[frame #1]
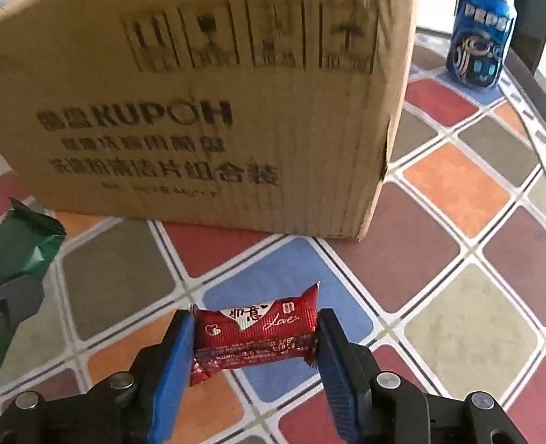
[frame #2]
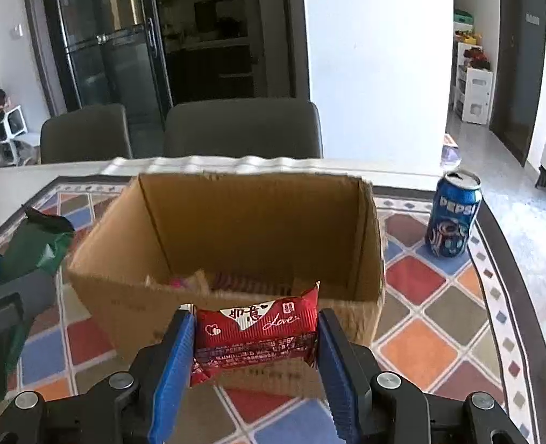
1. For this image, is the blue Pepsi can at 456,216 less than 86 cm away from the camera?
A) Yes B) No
A) Yes
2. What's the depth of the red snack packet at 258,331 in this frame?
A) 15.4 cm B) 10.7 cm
B) 10.7 cm
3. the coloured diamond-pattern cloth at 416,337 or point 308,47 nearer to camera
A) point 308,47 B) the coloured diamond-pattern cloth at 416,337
B) the coloured diamond-pattern cloth at 416,337
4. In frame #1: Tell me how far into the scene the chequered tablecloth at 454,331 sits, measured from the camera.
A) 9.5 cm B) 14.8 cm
B) 14.8 cm
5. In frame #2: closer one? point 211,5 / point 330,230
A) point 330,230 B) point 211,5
A) point 330,230
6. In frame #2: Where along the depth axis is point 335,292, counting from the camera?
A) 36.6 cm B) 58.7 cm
A) 36.6 cm
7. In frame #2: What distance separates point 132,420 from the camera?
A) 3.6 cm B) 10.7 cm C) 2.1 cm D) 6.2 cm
D) 6.2 cm
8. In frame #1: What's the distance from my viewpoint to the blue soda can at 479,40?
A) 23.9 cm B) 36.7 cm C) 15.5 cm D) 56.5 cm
A) 23.9 cm
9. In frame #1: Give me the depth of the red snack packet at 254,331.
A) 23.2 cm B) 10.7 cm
B) 10.7 cm
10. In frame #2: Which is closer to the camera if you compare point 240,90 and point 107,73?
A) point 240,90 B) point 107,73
B) point 107,73
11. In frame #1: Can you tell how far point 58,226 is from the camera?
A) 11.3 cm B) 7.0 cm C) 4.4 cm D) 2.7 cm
A) 11.3 cm
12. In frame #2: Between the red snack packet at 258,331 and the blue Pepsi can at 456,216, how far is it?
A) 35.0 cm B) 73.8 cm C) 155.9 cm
A) 35.0 cm
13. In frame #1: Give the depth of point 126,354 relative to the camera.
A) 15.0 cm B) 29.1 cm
A) 15.0 cm
